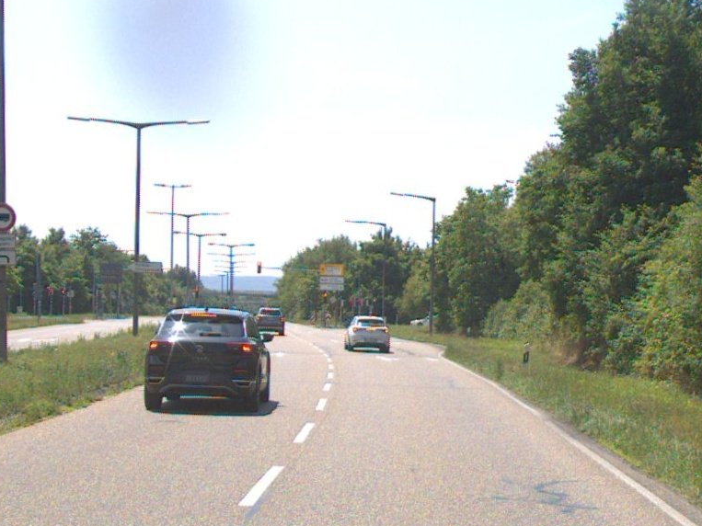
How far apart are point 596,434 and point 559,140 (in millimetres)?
42718

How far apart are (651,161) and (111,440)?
1271 inches

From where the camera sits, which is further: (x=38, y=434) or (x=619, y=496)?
(x=38, y=434)

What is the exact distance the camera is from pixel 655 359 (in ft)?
131

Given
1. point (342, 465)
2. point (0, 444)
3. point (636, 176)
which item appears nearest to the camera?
point (342, 465)

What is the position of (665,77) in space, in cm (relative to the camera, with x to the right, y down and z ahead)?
(1027, -578, 4822)

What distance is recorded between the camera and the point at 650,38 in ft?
162

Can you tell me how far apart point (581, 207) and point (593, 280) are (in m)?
4.80

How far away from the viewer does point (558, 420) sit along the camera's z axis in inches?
936

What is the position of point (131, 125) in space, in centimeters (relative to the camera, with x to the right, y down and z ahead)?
(-926, -553, 6374)

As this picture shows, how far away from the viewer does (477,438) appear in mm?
19599

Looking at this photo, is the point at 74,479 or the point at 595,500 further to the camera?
the point at 74,479

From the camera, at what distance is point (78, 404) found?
23338 millimetres

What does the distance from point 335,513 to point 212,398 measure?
10.7 metres

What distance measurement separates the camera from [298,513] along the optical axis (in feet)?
38.4

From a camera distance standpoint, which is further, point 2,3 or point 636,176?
point 636,176

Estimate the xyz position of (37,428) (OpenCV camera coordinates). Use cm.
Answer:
(-411, 207, 1973)

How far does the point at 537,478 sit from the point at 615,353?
29.3 meters

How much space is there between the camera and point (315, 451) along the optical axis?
17241 mm

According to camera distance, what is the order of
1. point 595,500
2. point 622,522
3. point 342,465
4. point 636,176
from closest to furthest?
1. point 622,522
2. point 595,500
3. point 342,465
4. point 636,176

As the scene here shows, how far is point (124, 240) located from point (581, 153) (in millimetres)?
20804

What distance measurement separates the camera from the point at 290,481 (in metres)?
13.9

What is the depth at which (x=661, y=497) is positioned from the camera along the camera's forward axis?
1334cm
